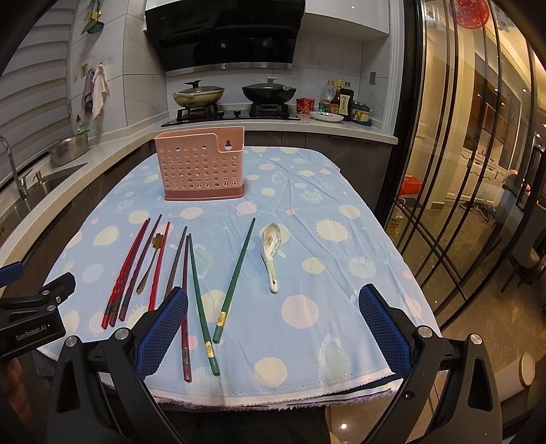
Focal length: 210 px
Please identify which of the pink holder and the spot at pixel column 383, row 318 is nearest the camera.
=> The spot at pixel column 383, row 318
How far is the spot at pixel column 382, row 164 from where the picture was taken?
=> 1.061 meters
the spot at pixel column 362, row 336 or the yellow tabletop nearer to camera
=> I'd need a view that shows the yellow tabletop, and this one doesn't.
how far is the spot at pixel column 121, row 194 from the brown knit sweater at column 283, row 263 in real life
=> I can't spot any brown knit sweater.
